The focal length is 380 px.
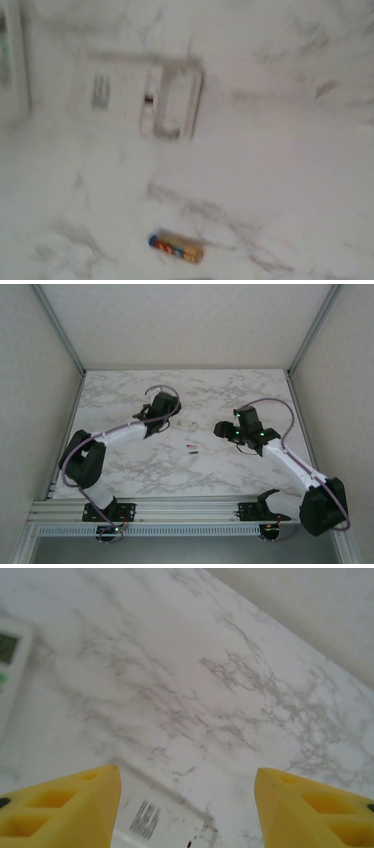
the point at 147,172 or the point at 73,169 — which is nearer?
the point at 147,172

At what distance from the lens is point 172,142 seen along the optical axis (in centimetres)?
27.9

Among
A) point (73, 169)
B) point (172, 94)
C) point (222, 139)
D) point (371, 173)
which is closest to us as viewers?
point (371, 173)

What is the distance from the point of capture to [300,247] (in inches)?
8.32

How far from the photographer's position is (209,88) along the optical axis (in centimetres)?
26.4

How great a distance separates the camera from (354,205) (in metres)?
0.195

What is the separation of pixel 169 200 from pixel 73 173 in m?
0.113

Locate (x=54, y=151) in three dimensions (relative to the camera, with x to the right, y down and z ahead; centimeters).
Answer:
(-12.1, 1.1, 36.6)

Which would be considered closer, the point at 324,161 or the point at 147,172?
the point at 324,161

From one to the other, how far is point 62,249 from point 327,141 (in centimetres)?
25.1

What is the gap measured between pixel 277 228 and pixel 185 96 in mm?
110

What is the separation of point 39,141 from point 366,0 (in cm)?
30.8

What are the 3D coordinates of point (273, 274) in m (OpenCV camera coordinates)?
(0.051, 0.080, 0.220)

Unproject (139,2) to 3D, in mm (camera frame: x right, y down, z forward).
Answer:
(-37, -109, 314)

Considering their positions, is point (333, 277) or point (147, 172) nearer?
point (333, 277)

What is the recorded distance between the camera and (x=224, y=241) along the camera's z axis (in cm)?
24.3

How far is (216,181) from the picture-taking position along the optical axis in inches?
9.92

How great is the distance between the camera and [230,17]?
25.8cm

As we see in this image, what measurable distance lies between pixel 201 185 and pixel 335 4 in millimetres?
140

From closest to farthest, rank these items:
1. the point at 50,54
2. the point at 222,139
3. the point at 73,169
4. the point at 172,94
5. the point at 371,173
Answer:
the point at 371,173 → the point at 222,139 → the point at 172,94 → the point at 73,169 → the point at 50,54

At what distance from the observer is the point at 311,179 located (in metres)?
0.212

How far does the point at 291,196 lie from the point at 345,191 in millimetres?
32

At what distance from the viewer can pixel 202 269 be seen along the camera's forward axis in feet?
0.827
